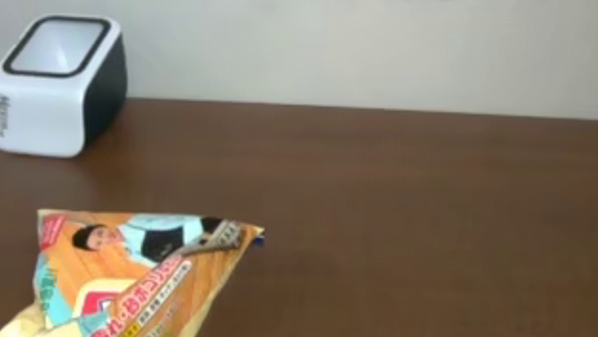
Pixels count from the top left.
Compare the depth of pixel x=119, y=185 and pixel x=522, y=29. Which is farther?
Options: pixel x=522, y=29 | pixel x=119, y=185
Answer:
pixel x=522, y=29
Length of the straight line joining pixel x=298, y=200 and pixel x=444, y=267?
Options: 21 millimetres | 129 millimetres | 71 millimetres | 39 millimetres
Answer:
129 millimetres
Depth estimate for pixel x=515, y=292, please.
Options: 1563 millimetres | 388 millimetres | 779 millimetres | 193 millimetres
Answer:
388 millimetres
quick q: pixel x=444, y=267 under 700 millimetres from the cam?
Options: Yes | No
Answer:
Yes
